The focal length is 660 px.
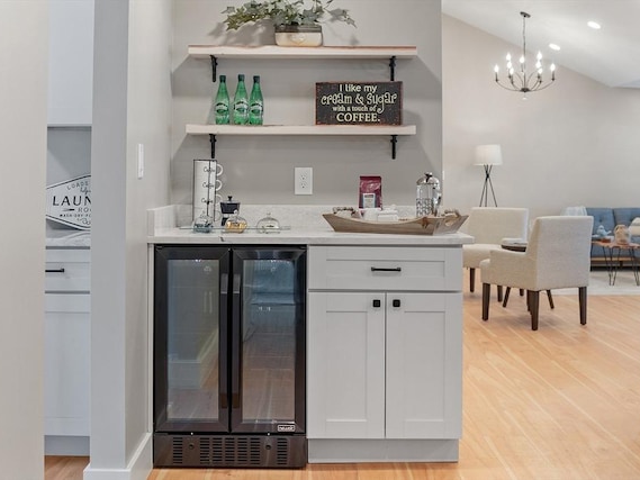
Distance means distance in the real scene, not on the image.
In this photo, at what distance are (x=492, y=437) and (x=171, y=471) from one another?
1.35 metres

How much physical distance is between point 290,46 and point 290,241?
3.04 ft

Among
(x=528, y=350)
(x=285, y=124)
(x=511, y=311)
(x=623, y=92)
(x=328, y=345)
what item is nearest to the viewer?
(x=328, y=345)

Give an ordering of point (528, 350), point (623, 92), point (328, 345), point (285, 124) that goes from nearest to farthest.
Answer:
point (328, 345) < point (285, 124) < point (528, 350) < point (623, 92)

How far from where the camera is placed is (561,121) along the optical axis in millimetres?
9463

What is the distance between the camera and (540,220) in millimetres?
5129

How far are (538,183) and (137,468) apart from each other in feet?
27.1

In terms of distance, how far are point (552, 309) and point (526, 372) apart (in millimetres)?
2325

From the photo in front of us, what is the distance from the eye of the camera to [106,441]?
87.4 inches

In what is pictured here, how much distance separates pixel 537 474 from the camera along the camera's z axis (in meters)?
2.44

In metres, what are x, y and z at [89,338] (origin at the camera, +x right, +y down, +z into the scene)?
(-0.90, 0.39, 2.54)

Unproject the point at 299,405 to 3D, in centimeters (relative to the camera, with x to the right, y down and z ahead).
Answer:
(-8, 63, 251)

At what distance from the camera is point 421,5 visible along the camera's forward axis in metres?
2.96

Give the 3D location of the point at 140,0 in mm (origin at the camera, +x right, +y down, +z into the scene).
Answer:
(-643, -856, 2334)

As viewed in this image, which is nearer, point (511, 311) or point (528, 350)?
point (528, 350)

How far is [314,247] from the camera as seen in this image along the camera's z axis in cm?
249

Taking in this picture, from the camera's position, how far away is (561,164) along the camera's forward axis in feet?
31.1

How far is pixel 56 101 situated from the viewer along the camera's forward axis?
2.62 meters

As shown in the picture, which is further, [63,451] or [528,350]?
[528,350]

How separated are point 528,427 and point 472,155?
6.89 meters

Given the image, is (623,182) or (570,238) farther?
(623,182)

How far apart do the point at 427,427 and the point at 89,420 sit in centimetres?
130

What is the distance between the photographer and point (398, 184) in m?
3.01
